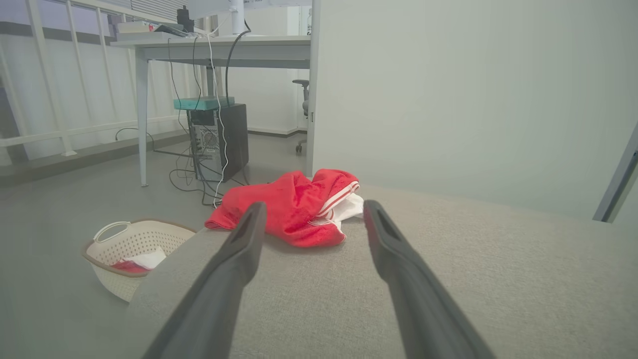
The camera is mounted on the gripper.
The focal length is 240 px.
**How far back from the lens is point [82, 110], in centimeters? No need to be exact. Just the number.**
179

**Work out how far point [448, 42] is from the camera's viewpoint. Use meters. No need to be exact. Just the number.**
0.71

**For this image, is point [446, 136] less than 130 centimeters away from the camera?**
Yes

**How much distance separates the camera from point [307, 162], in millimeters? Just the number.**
994

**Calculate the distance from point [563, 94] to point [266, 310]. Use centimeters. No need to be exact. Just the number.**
94

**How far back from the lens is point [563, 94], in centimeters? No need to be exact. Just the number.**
66

